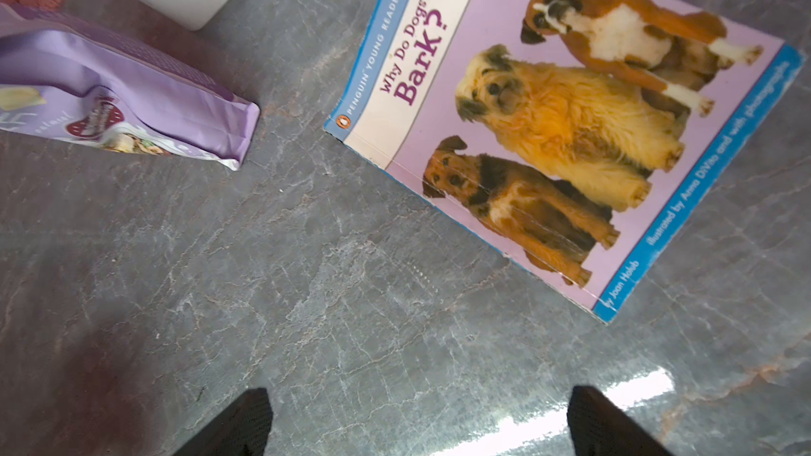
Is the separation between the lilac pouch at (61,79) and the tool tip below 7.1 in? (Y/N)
N
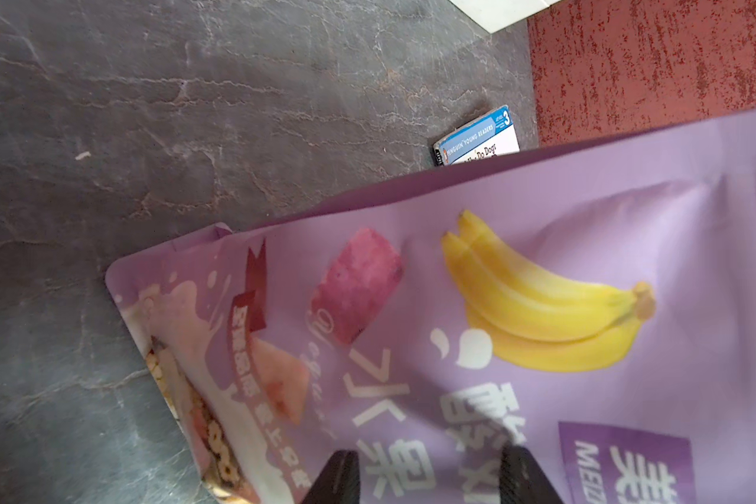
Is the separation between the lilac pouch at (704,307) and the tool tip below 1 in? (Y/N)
N
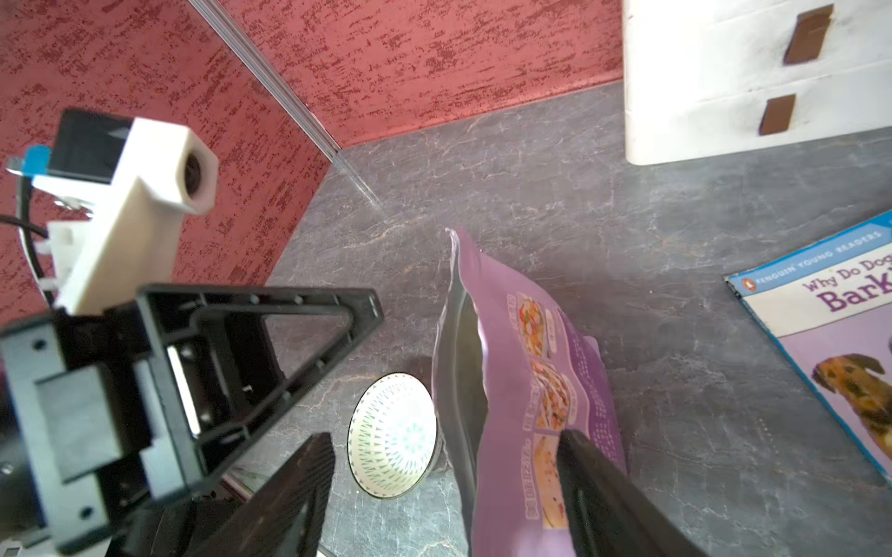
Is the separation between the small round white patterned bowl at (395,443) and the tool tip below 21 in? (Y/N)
Y
